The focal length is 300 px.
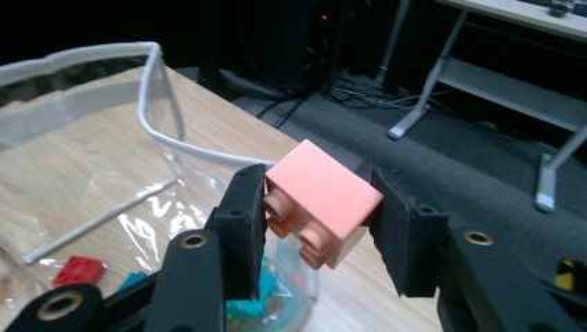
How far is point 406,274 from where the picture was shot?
0.240 ft

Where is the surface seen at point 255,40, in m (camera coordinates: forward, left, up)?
(1.551, 0.195, 0.647)

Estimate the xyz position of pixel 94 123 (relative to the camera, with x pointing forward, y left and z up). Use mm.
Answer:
(498, 330, 70)

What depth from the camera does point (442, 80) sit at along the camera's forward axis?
1696 mm

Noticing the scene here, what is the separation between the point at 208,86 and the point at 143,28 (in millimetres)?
483

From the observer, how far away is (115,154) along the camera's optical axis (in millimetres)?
453

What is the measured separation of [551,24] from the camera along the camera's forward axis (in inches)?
40.07

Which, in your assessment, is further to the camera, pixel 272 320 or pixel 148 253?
pixel 148 253

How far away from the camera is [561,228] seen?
130.2 centimetres

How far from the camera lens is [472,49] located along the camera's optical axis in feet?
5.234

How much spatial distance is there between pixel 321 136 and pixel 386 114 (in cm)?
50.4

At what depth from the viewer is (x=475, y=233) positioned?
2.60 inches

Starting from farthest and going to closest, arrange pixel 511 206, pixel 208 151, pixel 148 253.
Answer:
pixel 511 206 → pixel 148 253 → pixel 208 151

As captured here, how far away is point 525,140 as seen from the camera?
1795 millimetres

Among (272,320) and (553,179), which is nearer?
(272,320)

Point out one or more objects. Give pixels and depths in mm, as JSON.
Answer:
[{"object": "pink brick", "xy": [319, 194], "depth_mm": 84}]

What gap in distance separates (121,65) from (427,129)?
175.3 centimetres

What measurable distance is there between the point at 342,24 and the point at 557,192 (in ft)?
4.396
